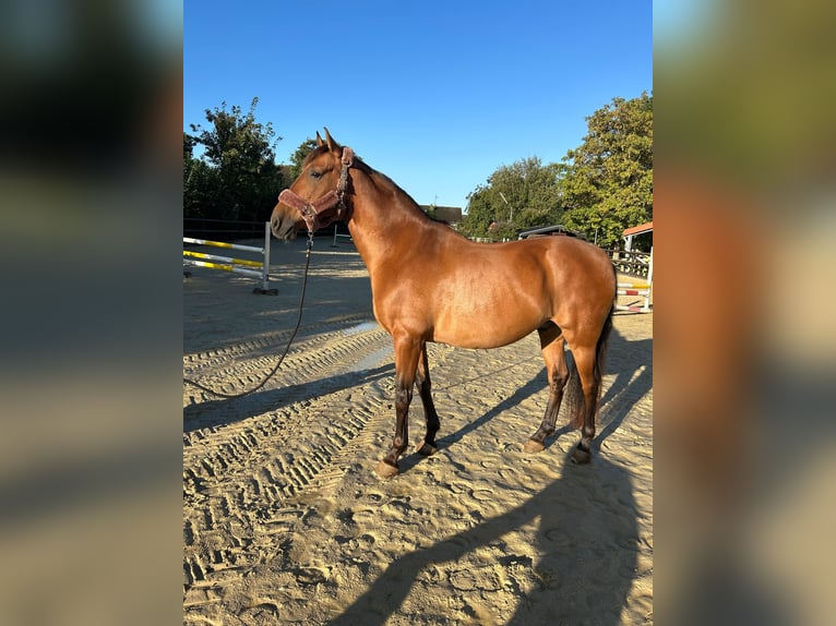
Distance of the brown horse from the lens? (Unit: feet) 8.8 ft
